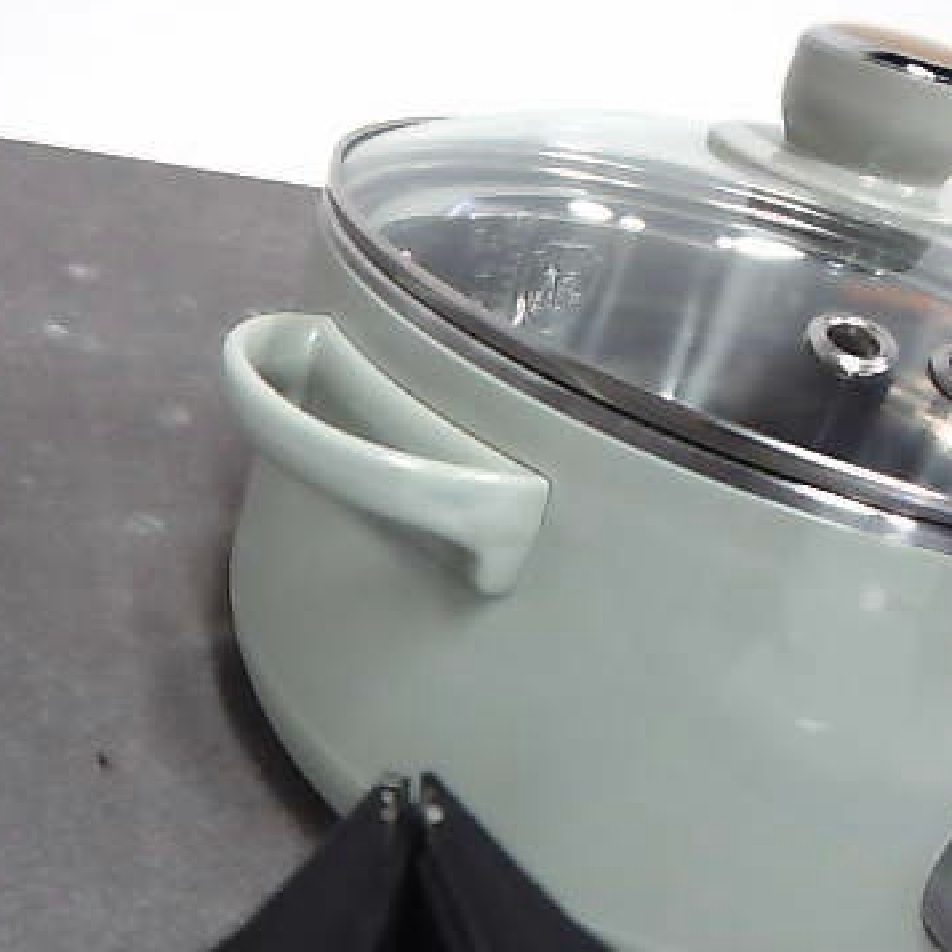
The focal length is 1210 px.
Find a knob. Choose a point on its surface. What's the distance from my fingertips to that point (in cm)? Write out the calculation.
Where the fingertips would meet: at (408, 814), depth ≈ 13.3 cm
Knob: at (884, 102), depth ≈ 25.6 cm
Forward = object depth − fingertip depth = 25.6 − 13.3 = 12.3 cm
Right of the fingertips ≈ 10.0 cm
Down from the fingertips ≈ -12.5 cm
Distance = √(forward² + right² + down²) = √(12.3² + 10.0² + (-12.5)²) = 20.2 cm
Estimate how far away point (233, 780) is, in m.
0.309
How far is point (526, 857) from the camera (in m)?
0.250
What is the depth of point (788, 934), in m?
0.238
